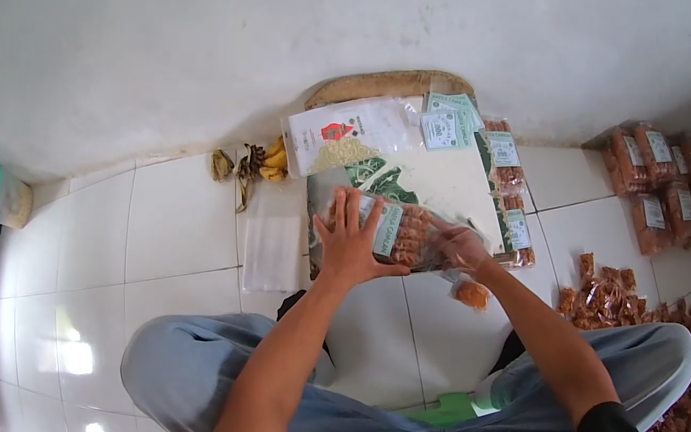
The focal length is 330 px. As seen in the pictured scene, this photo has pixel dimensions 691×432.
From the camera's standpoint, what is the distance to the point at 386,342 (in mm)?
665

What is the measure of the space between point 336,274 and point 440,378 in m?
0.390

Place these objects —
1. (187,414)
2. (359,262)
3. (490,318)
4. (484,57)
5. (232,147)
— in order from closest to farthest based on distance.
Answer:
(187,414) → (359,262) → (484,57) → (490,318) → (232,147)

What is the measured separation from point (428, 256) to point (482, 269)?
0.114 metres

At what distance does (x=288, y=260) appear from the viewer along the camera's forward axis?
76.1 cm

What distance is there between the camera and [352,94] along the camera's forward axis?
2.278 feet

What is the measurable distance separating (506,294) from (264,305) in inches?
21.25

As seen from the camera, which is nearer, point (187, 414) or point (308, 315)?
point (187, 414)

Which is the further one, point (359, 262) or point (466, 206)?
point (466, 206)

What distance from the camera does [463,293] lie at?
0.709 m

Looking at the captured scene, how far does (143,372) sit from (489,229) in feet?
1.976

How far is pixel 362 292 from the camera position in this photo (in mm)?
702

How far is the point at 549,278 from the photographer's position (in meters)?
0.686

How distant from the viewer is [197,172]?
89.9 centimetres

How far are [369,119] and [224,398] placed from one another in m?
0.578

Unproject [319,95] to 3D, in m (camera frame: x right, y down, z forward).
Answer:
(-0.059, -0.269, 0.693)

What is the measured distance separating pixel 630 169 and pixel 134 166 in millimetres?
1587

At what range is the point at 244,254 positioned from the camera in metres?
0.793

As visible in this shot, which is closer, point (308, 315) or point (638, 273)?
point (308, 315)

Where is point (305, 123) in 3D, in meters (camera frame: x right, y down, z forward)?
(-0.086, -0.201, 0.680)

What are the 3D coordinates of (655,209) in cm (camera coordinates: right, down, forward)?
(94.5, -3.2, 65.1)

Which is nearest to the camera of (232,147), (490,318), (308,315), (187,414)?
(187,414)

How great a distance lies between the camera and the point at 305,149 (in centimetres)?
66.0
